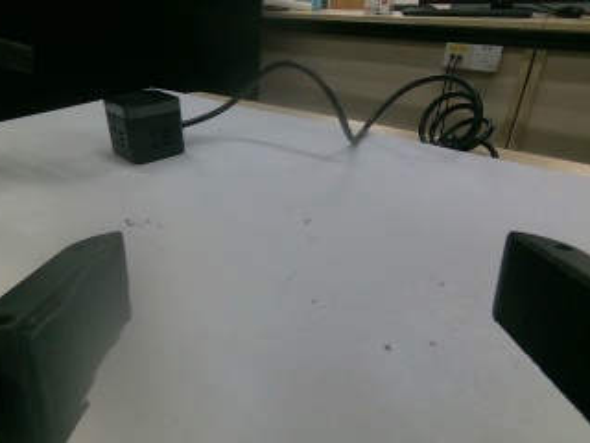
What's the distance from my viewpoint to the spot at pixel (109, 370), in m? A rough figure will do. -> Around 0.18 m.
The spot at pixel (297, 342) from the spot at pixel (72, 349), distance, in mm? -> The distance is about 142 mm.
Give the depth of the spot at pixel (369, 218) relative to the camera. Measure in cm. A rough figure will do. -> 30 cm or so.
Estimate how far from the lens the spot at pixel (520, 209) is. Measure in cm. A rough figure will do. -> The spot at pixel (520, 209) sits about 32 cm away.
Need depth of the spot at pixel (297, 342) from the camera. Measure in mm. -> Approximately 197 mm.
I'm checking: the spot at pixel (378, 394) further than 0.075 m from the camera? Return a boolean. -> true
